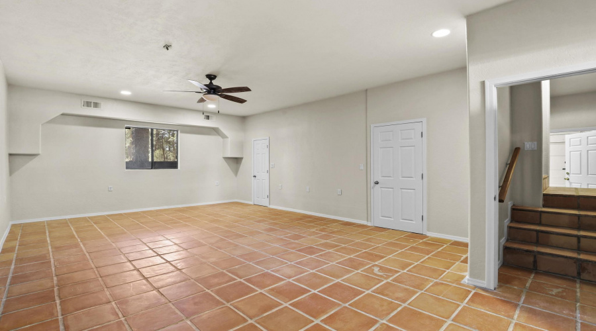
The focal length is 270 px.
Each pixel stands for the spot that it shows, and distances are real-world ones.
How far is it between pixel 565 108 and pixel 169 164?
9299 mm

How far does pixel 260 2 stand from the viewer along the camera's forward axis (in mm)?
2617

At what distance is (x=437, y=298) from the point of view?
248 cm

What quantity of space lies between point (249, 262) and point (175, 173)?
5.37 meters

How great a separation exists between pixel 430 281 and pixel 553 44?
2.42m

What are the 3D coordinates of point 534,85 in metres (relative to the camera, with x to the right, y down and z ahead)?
(3.19, -1.09, 3.69)

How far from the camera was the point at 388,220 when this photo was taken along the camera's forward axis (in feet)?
17.1

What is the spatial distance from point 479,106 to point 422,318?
203 cm

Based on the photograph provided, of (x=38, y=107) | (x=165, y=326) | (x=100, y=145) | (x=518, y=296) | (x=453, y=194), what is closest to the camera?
(x=165, y=326)

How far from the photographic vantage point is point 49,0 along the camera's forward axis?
2.55m

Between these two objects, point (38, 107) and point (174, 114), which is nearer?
point (38, 107)

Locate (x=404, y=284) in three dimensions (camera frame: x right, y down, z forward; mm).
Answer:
(1077, 1204, 2750)

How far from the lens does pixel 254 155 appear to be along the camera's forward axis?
28.2 ft

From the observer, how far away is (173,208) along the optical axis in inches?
300

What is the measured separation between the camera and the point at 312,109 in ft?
22.0

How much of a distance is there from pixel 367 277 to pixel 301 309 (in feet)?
3.10

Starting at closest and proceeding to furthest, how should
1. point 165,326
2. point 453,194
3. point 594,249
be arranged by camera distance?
point 165,326
point 594,249
point 453,194

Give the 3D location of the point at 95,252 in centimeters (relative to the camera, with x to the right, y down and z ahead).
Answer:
(-284, 122, 383)

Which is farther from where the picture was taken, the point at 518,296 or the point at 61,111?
the point at 61,111

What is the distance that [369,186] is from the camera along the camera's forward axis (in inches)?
218

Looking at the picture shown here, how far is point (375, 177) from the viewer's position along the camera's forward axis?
17.8ft

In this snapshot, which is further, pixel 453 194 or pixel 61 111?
pixel 61 111

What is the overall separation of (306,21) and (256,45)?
87cm
